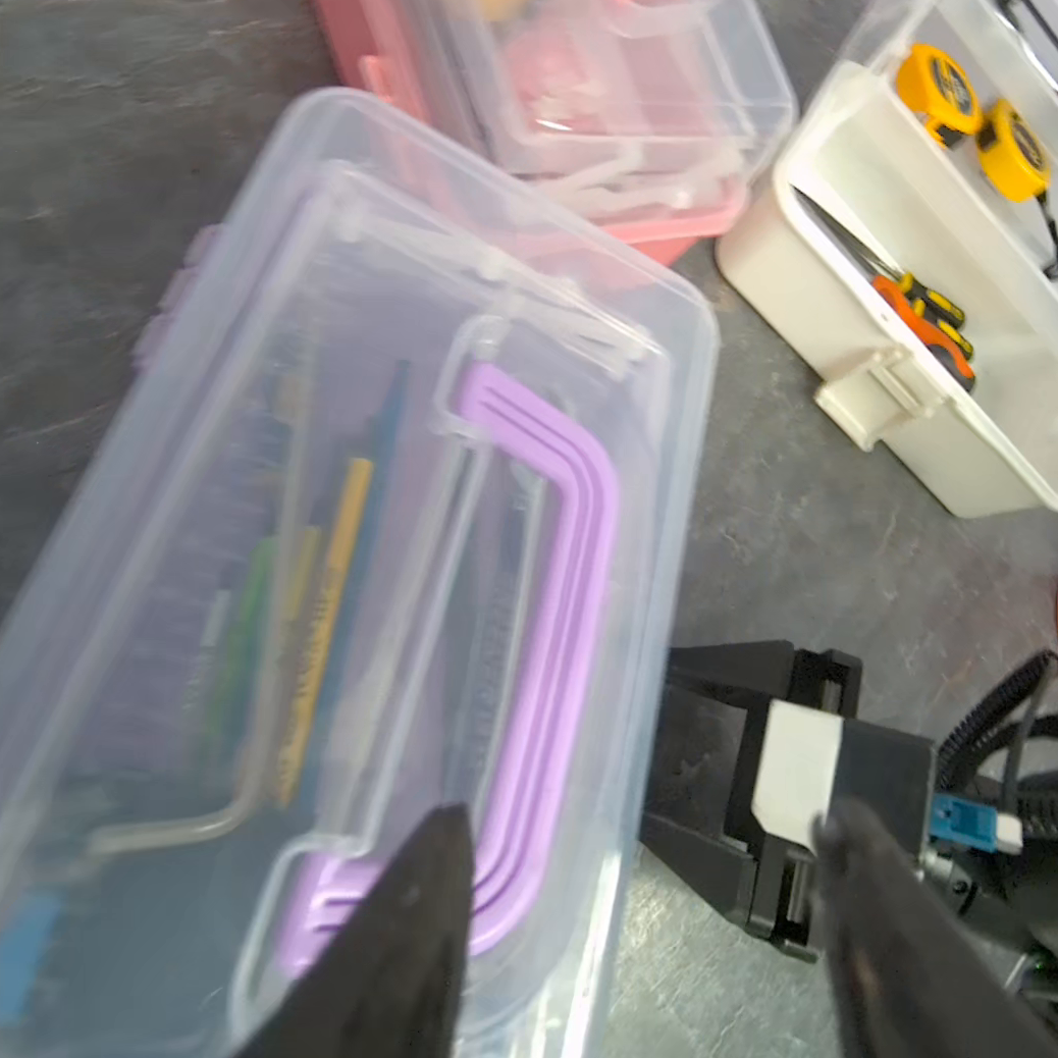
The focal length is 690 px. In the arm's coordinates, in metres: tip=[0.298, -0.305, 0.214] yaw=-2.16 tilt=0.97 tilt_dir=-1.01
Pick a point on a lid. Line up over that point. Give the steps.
Lid: pixel (558, 4)
Spot straight below the gripper: (359, 786)
Offset right in the image ~ 0.012 m
Offset up in the image ~ 0.244 m
Image right, in the arm's axes = (cos(yaw), sin(yaw)) = (cos(-2.16), sin(-2.16)) = (-0.556, -0.831)
Image up, in the arm's axes = (-sin(yaw), cos(yaw)) = (0.831, -0.556)
Move = offset right * image right + offset up * image up = 0.012 * (-0.556, -0.831) + 0.244 * (0.831, -0.556) = (0.196, -0.146) m
Goal = tip + move = (0.298, -0.305) + (0.196, -0.146) = (0.494, -0.451) m
Length of the move = sqrt(0.196**2 + (-0.146)**2) = 0.244 m
Lined up before moving (within 0.02 m)? 0.244 >= 0.02, so no
